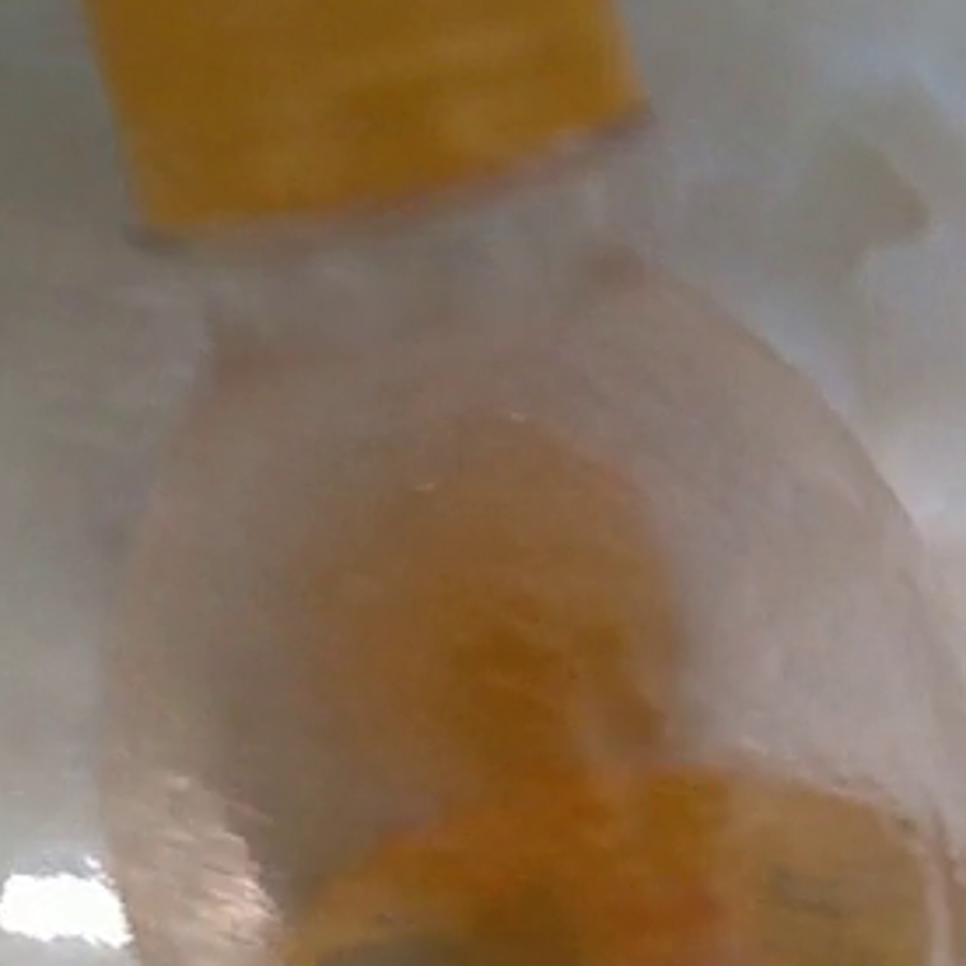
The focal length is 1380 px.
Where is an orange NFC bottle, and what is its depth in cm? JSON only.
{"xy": [505, 432], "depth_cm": 12.4}
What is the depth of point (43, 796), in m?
0.13
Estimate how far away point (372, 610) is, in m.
0.12
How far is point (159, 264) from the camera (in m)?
0.11
